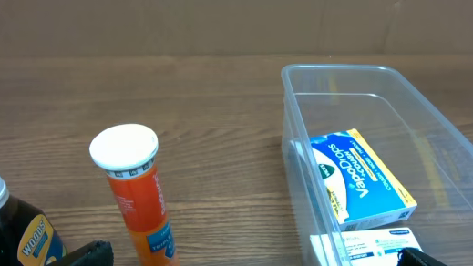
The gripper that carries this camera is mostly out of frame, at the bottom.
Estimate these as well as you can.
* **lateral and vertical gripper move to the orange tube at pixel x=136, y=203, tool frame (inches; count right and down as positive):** -2.6, 1.1
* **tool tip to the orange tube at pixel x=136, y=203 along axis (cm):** 6.7
